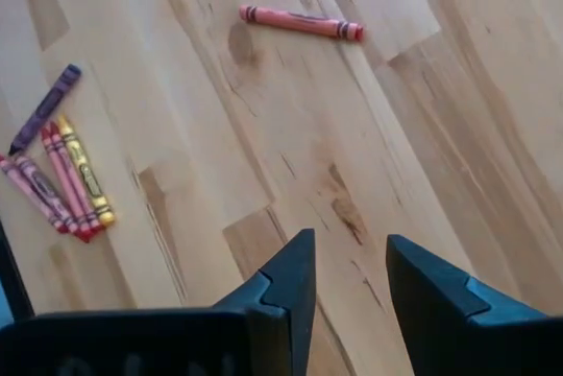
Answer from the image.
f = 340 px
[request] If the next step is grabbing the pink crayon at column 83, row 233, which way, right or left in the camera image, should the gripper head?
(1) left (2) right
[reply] (1) left
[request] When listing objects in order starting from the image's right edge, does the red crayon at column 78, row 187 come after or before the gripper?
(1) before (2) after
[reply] (2) after
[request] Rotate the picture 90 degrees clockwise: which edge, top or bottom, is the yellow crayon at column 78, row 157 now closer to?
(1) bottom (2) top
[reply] (2) top
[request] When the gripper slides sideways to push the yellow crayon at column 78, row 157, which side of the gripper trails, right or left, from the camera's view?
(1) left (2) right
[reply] (2) right
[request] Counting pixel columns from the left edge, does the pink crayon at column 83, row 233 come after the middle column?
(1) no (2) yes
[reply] (1) no
